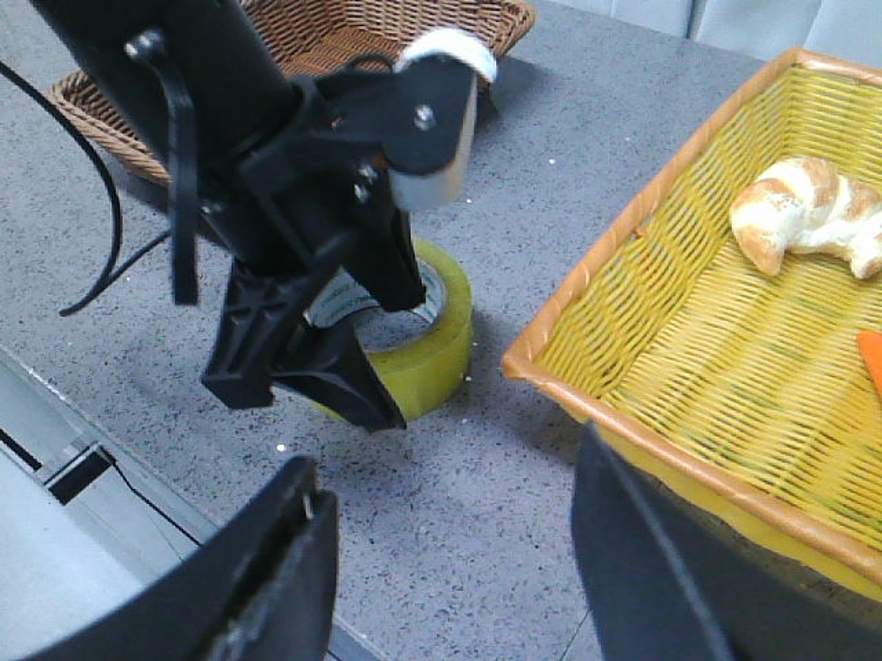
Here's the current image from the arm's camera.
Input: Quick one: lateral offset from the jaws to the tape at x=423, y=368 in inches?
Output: left: 0.5 inches
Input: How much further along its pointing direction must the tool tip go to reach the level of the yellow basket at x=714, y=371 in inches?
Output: 10.0 inches
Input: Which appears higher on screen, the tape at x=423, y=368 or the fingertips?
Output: the tape at x=423, y=368
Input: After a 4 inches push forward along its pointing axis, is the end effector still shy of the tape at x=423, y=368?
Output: yes
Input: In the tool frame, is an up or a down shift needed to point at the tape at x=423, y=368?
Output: down
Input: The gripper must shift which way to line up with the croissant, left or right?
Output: right
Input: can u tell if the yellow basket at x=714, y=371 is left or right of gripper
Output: right
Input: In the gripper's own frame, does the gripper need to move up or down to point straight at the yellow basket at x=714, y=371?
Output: down
